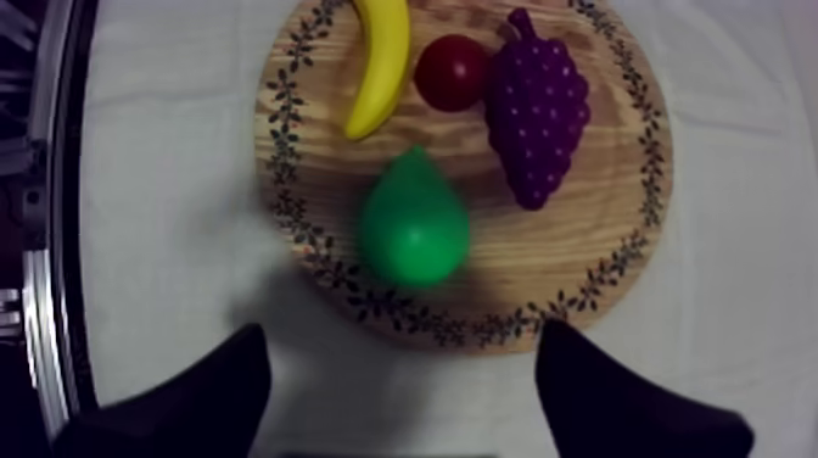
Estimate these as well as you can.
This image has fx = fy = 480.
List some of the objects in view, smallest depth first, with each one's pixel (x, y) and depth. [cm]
green toy pear: [414, 225], 24.0 cm
yellow toy banana: [386, 23], 26.7 cm
purple toy grapes: [538, 111], 27.0 cm
red toy ball: [450, 73], 27.2 cm
round wooden board: [573, 258], 30.9 cm

